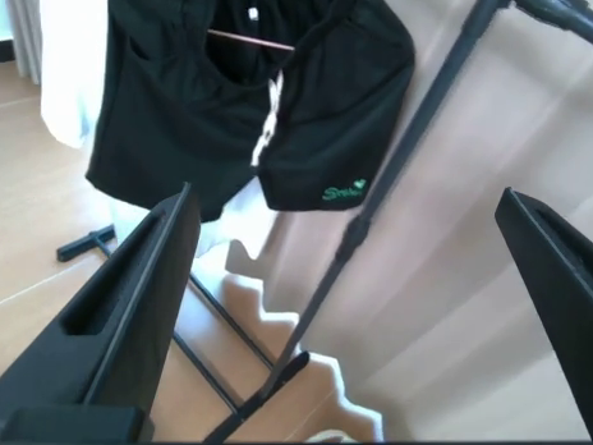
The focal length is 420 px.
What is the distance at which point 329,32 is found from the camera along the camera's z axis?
0.59 metres

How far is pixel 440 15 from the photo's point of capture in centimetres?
65.9

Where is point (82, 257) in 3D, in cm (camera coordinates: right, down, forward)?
(-69.0, 11.4, 136.5)

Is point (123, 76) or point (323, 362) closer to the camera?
point (123, 76)

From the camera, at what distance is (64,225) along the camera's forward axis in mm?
1423

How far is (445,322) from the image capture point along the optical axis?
0.91 m

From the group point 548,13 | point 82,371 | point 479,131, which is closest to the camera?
point 82,371

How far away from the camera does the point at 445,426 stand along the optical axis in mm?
1094

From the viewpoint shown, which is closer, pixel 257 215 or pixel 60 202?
pixel 257 215

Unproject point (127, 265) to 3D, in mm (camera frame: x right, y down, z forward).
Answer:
(-46, 12, 115)

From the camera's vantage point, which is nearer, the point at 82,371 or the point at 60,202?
the point at 82,371

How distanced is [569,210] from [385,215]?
36.4 centimetres

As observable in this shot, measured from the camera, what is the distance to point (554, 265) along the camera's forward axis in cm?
10.9

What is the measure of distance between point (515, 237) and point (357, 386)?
1.30 metres

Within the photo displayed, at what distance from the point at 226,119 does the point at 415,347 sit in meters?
0.73

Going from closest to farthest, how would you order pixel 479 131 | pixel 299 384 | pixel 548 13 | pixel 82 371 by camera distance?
pixel 82 371 → pixel 548 13 → pixel 479 131 → pixel 299 384

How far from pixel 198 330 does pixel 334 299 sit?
45.3 centimetres

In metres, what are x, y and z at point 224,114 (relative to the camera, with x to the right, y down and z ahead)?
(-0.107, -0.162, 0.625)

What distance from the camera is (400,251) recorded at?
917 millimetres

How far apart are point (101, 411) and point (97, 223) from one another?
1.54 metres

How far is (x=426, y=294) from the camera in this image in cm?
91.4

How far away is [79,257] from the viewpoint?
1.36 meters

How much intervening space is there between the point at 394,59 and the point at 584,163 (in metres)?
0.31
